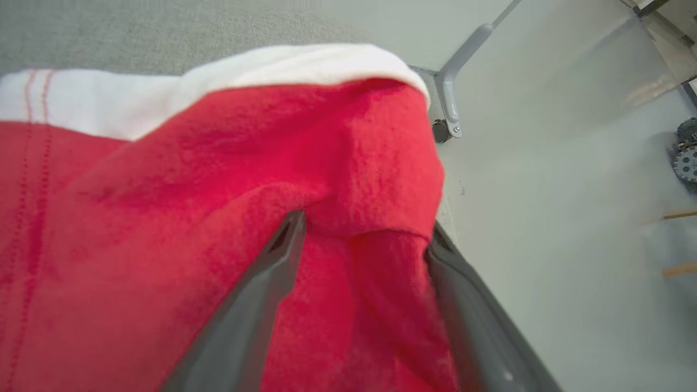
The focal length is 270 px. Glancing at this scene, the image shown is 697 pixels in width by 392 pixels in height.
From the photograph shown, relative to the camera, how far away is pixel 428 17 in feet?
1.97

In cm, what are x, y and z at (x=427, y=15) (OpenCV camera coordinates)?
(18.1, -40.8, 59.7)

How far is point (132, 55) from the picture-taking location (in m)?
0.15

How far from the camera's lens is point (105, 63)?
0.14m

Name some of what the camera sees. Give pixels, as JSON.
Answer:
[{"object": "red garment", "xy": [164, 218]}, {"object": "grey wheeled leg", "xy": [446, 98]}]

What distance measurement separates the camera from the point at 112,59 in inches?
5.80

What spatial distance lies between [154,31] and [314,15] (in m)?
0.14

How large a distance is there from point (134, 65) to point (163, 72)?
0.02m

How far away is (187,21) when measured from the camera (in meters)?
0.18

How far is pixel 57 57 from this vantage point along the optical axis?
0.443ft

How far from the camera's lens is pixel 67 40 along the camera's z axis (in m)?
0.14

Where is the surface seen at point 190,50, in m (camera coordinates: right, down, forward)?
(-0.102, -0.094, 0.171)

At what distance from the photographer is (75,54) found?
14.0 cm
